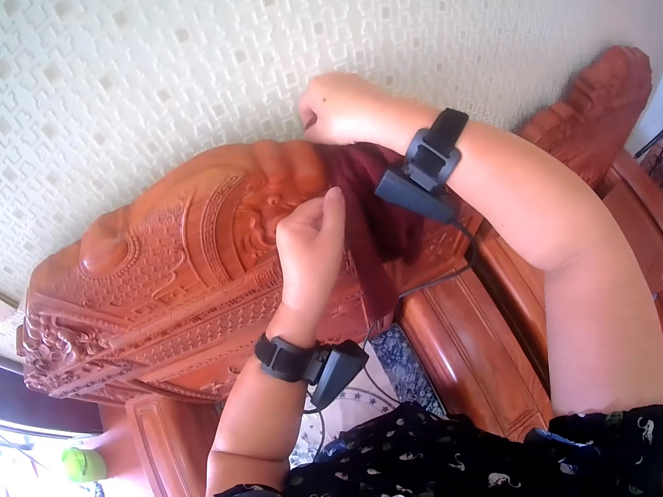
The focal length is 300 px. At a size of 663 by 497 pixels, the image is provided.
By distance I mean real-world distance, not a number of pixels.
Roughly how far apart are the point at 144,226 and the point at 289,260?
135 millimetres

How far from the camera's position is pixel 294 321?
0.25m

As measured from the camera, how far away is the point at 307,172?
0.26m

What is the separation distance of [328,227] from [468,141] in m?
0.14

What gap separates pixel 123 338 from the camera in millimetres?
323

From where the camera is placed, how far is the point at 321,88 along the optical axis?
0.23 m

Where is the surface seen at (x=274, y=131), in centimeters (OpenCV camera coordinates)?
(-6.2, -12.8, 30.6)

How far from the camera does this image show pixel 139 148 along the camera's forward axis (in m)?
0.24

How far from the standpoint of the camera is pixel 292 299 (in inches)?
10.15

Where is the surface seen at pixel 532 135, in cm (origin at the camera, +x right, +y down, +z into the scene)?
(36.8, -20.5, 42.7)

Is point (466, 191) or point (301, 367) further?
point (301, 367)

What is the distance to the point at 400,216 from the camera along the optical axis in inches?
11.50

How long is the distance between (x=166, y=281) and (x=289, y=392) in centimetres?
16.6

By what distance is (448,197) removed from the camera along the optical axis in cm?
24.7

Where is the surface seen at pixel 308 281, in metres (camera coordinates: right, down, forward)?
(-0.020, 0.028, 0.254)

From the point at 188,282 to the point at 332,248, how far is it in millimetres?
162

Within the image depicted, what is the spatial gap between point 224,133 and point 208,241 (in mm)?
113

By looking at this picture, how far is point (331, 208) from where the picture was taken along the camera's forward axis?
26.7 cm

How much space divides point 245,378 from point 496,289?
0.72 m
